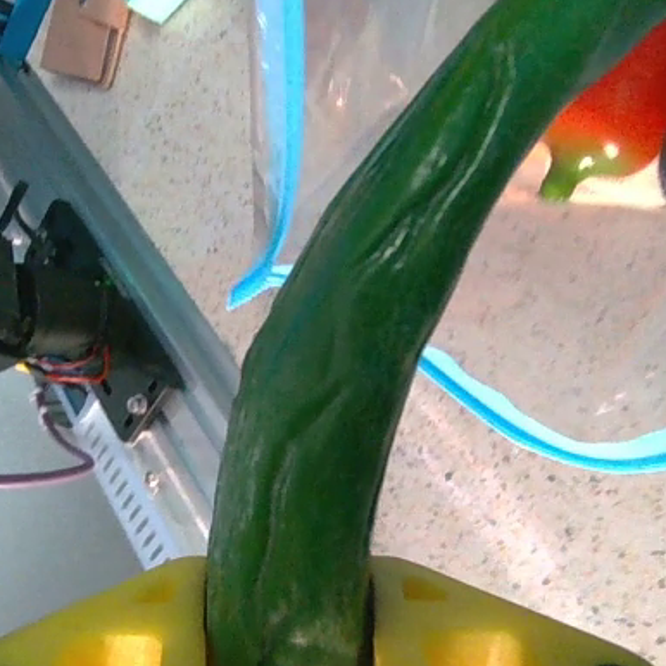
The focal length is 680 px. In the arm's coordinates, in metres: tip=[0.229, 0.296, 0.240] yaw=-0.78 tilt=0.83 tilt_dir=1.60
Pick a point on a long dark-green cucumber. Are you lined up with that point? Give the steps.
Long dark-green cucumber: pixel (385, 302)
Spot straight below the gripper: (639, 460)
Offset right in the picture ≈ 0.026 m, ignoring height (the point only appears left of the landing spot because of the viewpoint)
Offset up in the picture ≈ 0.037 m
Picture right, in the arm's axes = (cos(yaw), sin(yaw)) = (cos(-0.78), sin(-0.78)) = (0.711, -0.703)
Picture up, in the arm's axes = (-sin(yaw), cos(yaw)) = (0.703, 0.711)
Move = offset right · picture right + offset up · picture up = 0.026 · (0.711, -0.703) + 0.037 · (0.703, 0.711) = (0.044, 0.008) m
Target = tip + move = (0.229, 0.296) + (0.044, 0.008) = (0.273, 0.304) m
Distance to move = √(0.044² + 0.008²) = 0.045 m
Lined up (within 0.02 m)? 0.045 ≥ 0.02, so no
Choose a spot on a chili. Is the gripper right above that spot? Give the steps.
Chili: pixel (642, 95)
Spot straight below the gripper: (639, 460)
Offset right in the picture ≈ 0.025 m
Offset up in the picture ≈ 0.109 m
Picture right, in the arm's axes = (cos(yaw), sin(yaw)) = (cos(-0.78), sin(-0.78)) = (0.711, -0.703)
Picture up, in the arm's axes = (-sin(yaw), cos(yaw)) = (0.703, 0.711)
Move = offset right · picture right + offset up · picture up = 0.025 · (0.711, -0.703) + 0.109 · (0.703, 0.711) = (0.094, 0.060) m
Target = tip + move = (0.229, 0.296) + (0.094, 0.060) = (0.323, 0.356) m
Distance to move = √(0.094² + 0.060²) = 0.112 m
Lined up (within 0.02 m)? 0.112 ≥ 0.02, so no
